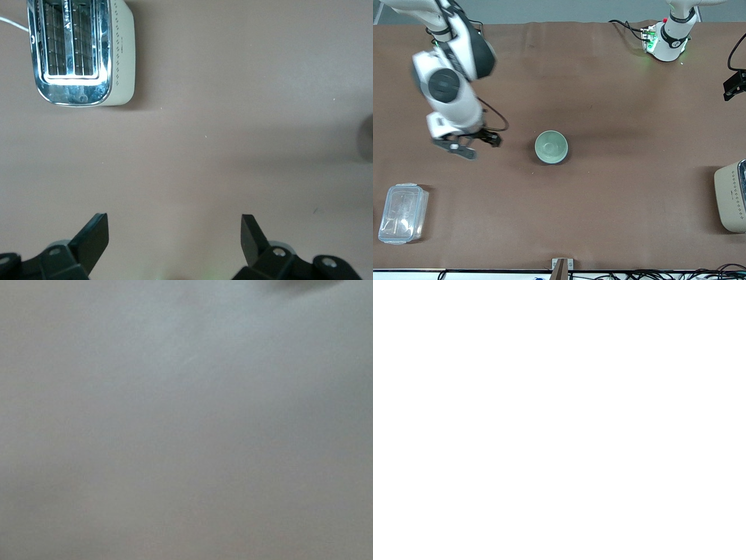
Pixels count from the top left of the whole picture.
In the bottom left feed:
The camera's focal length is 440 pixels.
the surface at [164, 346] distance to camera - 44.3 cm
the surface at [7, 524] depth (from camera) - 41.3 cm
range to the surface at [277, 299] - 46.9 cm
